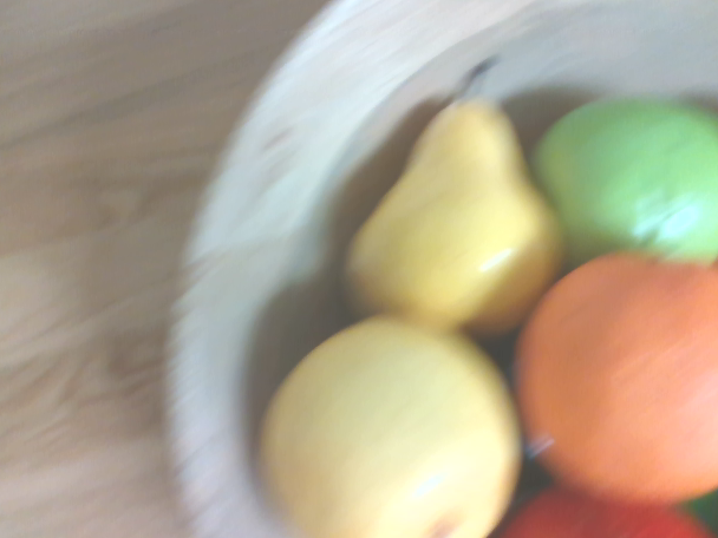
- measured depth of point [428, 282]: 0.236 m
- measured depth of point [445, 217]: 0.238 m
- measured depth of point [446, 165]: 0.249 m
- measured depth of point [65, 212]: 0.317 m
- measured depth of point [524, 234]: 0.239 m
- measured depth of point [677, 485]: 0.199 m
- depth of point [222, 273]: 0.240 m
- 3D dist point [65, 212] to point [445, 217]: 0.176 m
